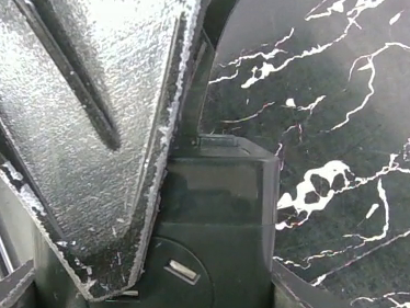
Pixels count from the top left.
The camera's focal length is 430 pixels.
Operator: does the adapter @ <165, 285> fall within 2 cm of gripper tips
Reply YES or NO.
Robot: NO
